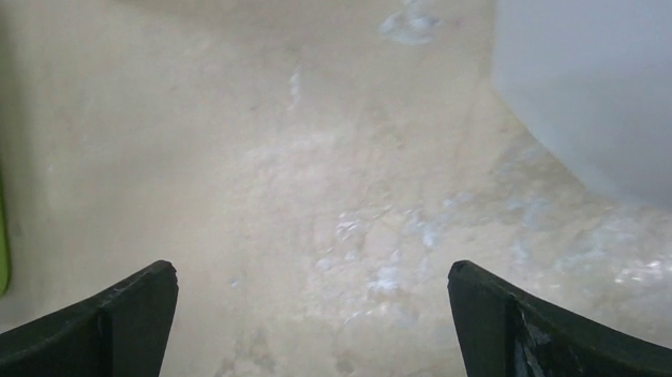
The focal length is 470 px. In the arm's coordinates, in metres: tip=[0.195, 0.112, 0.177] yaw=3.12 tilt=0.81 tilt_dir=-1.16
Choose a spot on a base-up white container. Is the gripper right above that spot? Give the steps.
Base-up white container: pixel (628, 35)
Going straight down, the gripper lands at: (420, 203)
Error right in the image ≈ 0.107 m
Error up in the image ≈ 0.095 m
Image right, in the arm's axes = (cos(yaw), sin(yaw)) = (cos(3.12), sin(3.12)) = (-1.000, 0.022)
Image up, in the arm's axes = (-sin(yaw), cos(yaw)) = (-0.022, -1.000)
Move = error right * image right + error up * image up = 0.107 * (-1.000, 0.022) + 0.095 * (-0.022, -1.000) = (-0.109, -0.093) m
New position = tip + move = (0.195, 0.112) + (-0.109, -0.093) = (0.086, 0.019) m
Length of the move = sqrt((-0.109)^2 + (-0.093)^2) = 0.143 m
Lined up (within 0.02 m)? 0.143 >= 0.02, so no
